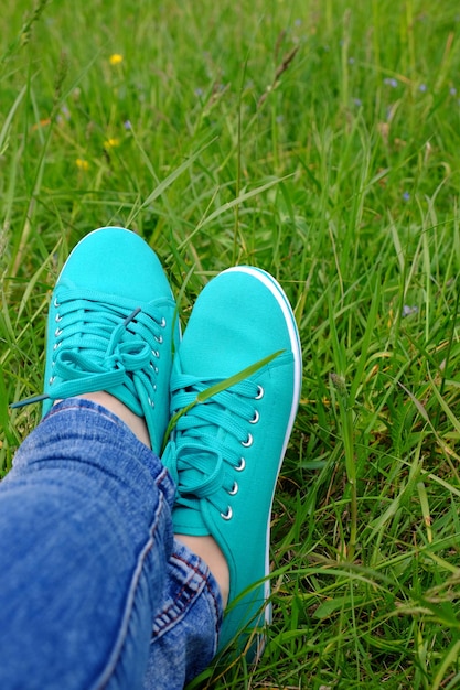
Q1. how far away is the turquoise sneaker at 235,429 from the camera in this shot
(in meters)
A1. Approximately 0.656 m.

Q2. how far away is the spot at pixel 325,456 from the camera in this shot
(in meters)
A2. Approximately 0.649 m.

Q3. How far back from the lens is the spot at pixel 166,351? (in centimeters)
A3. Approximately 71.2 cm.

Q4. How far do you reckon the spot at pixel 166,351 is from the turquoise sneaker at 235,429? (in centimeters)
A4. Approximately 8.8 cm.

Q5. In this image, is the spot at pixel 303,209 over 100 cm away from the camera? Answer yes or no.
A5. No.

